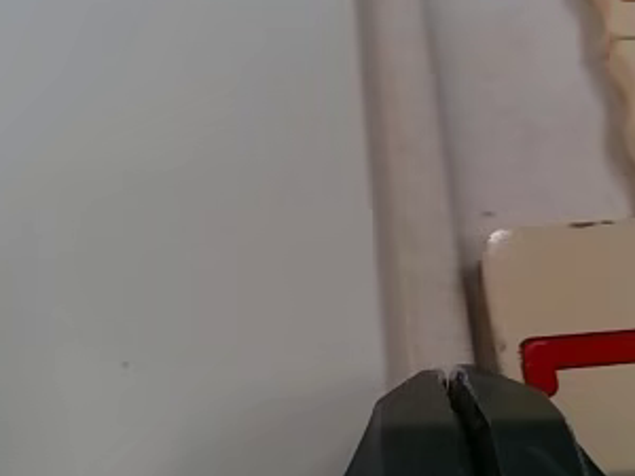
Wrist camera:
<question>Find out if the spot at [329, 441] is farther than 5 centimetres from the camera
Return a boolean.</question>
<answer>True</answer>
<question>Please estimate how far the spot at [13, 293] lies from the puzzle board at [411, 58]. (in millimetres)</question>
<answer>That's roughly 70 millimetres.</answer>
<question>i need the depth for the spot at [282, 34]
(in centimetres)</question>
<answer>14.1 centimetres, roughly.</answer>
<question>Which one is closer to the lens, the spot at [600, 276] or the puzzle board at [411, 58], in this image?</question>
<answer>Pretty sure it's the spot at [600, 276].</answer>
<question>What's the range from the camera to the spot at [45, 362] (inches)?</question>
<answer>Somewhere near 4.4 inches.</answer>
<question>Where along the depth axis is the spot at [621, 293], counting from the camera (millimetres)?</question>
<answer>It's 106 millimetres away.</answer>
